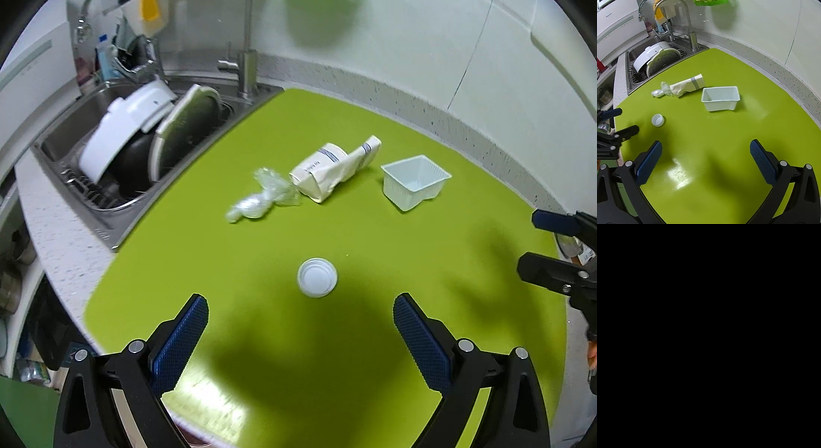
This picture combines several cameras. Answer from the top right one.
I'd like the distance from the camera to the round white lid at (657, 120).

Approximately 25.0 centimeters.

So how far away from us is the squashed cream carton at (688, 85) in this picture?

Approximately 24.7 centimeters.

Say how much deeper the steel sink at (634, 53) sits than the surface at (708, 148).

Approximately 46.1 centimeters.

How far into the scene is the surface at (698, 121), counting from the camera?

Approximately 24.4 centimeters.

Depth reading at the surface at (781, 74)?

Approximately 26.6 centimeters.

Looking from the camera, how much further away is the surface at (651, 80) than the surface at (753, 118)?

Approximately 10.1 centimeters.

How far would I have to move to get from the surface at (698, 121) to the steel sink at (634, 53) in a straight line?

Approximately 95.3 centimeters.

